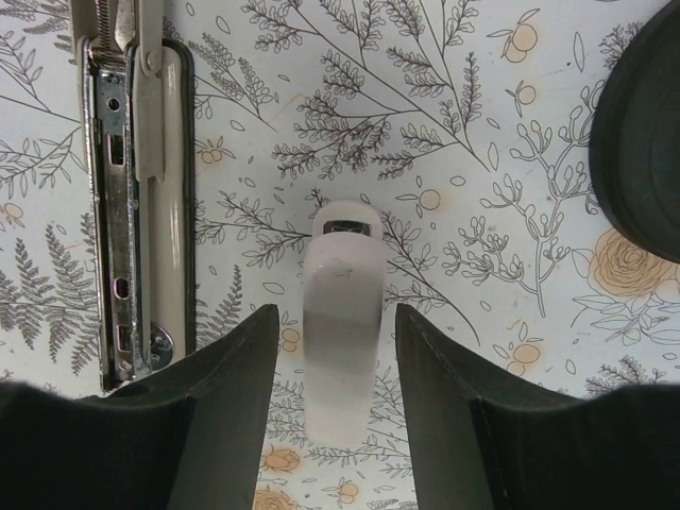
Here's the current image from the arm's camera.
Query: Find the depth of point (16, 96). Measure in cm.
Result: 17.0
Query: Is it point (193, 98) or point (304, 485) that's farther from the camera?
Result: point (304, 485)
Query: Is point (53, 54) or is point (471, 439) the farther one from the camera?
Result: point (53, 54)
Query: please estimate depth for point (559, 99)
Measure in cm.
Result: 16.2
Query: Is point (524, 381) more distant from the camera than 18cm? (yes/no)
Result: no
